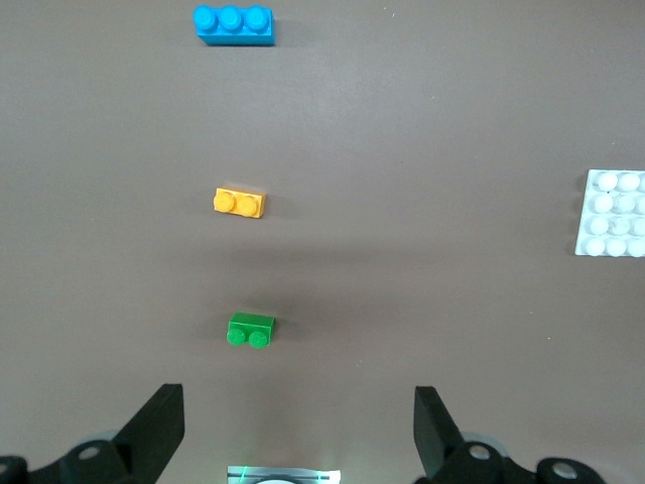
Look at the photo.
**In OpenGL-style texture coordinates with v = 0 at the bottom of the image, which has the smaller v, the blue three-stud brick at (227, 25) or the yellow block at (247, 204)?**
the yellow block

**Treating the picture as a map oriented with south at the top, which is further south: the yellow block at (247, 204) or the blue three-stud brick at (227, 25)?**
the blue three-stud brick

